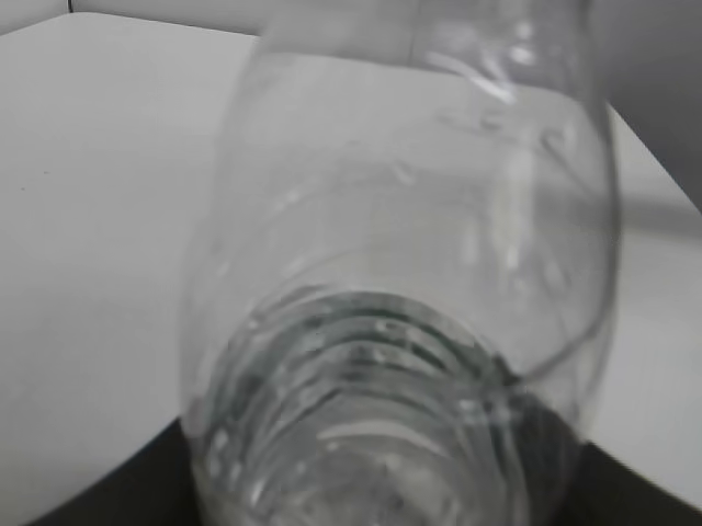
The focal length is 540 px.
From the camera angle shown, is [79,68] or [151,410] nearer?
[151,410]

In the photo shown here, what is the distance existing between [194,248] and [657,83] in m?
0.410

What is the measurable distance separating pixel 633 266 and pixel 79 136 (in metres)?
0.316

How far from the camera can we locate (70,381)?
18.7 centimetres

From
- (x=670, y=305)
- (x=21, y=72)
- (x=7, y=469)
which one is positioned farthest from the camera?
(x=21, y=72)

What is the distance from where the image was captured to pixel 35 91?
0.355 meters

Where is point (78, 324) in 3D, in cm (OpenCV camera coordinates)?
(-10.6, 3.0, 20.8)

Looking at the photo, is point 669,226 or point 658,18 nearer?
point 669,226

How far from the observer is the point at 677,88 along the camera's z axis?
1.494 ft

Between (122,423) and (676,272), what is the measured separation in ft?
0.859

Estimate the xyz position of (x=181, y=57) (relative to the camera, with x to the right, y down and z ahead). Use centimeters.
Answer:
(-14.1, -15.5, 44.2)

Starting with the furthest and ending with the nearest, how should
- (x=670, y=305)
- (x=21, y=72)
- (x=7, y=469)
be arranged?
(x=21, y=72)
(x=670, y=305)
(x=7, y=469)

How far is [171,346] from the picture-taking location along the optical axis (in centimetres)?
20.7

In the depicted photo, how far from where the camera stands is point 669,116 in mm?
470

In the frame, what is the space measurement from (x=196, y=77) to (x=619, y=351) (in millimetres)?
346

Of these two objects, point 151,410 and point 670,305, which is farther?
point 670,305

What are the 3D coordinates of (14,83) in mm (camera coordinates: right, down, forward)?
(-222, -107, 355)

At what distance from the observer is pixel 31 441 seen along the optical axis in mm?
168

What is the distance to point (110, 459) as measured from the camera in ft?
0.549

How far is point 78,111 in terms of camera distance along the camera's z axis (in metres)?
0.345

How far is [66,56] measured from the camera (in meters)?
0.410

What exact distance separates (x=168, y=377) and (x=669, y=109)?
1.521ft
